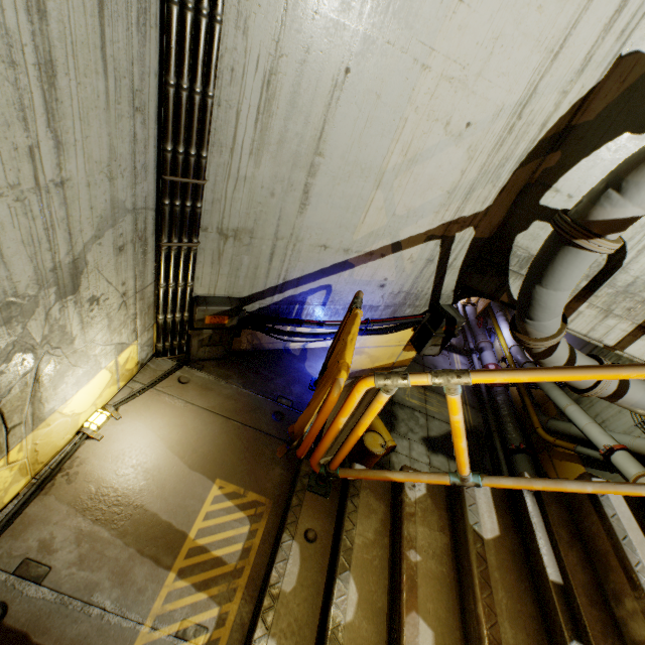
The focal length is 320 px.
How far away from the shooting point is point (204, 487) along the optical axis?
2770 mm

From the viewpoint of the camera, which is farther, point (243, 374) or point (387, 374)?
point (243, 374)

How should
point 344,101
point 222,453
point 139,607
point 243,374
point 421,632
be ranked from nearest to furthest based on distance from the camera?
point 421,632
point 139,607
point 344,101
point 222,453
point 243,374

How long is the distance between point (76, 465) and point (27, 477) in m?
0.29

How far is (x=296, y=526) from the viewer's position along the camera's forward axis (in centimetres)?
255

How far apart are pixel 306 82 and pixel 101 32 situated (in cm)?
132

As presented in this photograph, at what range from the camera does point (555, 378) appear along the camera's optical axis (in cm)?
173

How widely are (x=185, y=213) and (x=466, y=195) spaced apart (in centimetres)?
304

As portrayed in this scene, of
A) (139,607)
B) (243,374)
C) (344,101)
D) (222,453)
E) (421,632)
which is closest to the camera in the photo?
(421,632)

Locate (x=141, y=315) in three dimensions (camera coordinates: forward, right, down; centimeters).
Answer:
(303, -170, -6)

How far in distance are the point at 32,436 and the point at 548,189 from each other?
566 centimetres

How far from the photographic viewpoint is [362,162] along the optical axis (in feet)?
9.84

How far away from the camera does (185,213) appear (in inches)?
104

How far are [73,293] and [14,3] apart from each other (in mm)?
1419

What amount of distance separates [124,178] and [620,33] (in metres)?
4.60

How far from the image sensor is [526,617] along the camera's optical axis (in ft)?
6.33

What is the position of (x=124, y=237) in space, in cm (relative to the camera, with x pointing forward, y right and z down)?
(236, -145, -62)

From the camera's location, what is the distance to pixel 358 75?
8.20 ft

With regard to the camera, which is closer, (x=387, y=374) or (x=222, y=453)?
(x=387, y=374)

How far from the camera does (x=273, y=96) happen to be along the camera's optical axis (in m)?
2.39

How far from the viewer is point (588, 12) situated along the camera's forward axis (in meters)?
2.82

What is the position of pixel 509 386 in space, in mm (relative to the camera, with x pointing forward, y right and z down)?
(15797, 9157, 3135)
